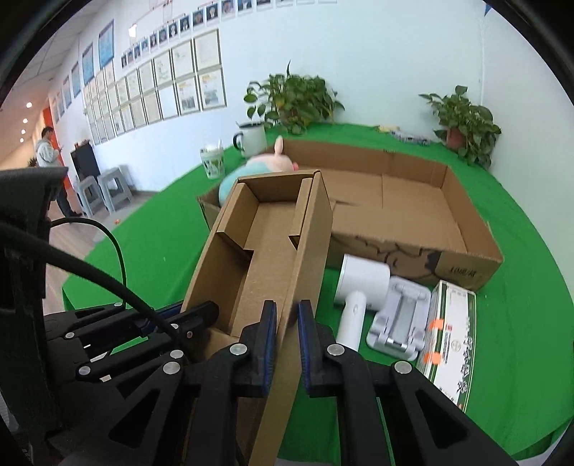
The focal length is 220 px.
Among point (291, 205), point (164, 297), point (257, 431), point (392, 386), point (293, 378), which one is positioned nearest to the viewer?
point (392, 386)

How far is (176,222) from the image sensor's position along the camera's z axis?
0.43 metres

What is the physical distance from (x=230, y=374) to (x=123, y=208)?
2970 millimetres

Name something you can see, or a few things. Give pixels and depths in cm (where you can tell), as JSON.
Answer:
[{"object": "large box", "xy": [413, 201], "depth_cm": 43.3}, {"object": "green counter", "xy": [520, 323]}]

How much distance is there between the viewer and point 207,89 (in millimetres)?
1254

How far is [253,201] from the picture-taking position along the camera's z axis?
20.6 centimetres

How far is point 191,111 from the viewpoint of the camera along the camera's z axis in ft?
4.65

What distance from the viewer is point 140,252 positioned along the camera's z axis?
361 millimetres

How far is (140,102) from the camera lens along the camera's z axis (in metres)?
1.47

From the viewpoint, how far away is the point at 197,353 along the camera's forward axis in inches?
5.47

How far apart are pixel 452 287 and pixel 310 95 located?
3.553 feet

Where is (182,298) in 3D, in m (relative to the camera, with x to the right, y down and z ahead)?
(-0.148, 0.070, 0.282)

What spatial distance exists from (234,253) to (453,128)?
121.7 cm

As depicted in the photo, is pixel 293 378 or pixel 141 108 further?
pixel 141 108

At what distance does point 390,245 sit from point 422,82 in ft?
4.00

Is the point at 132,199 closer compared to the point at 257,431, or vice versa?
the point at 257,431

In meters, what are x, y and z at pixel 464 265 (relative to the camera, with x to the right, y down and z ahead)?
(0.242, 0.023, 0.231)

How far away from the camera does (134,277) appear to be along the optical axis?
31.3cm
